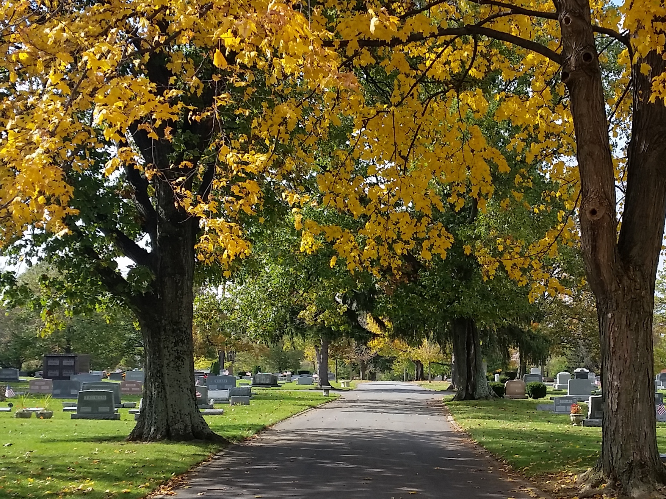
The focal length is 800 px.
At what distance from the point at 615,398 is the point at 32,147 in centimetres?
675

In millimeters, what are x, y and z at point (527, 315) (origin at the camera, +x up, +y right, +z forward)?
(-2644, 7790, 31523)

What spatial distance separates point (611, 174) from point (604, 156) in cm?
23

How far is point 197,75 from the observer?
12.1 m

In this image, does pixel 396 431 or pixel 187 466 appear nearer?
pixel 187 466

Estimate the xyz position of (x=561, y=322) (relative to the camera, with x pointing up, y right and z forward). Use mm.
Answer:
(-3482, 10923, 37437)

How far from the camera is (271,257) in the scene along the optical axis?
25.6 m

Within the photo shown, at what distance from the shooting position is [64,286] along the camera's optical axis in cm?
1530

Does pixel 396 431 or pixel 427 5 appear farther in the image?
pixel 396 431

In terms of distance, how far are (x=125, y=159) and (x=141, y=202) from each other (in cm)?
673

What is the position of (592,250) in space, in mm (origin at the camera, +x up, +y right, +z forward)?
(-15, 3059, 9193)

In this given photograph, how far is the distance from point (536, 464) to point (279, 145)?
6.46 m

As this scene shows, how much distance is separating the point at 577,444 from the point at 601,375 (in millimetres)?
5992

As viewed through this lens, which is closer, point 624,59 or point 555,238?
point 624,59

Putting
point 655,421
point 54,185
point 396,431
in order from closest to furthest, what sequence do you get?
point 54,185 → point 655,421 → point 396,431

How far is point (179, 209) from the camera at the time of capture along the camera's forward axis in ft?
47.2

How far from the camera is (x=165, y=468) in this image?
38.7 feet

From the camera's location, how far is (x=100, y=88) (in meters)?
7.49

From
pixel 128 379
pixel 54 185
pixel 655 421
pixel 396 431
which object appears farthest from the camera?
pixel 128 379

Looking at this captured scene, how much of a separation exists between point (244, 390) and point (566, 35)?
2363cm

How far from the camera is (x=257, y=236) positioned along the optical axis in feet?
56.7

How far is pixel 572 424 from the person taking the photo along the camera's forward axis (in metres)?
19.8

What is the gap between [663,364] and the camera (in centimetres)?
6317
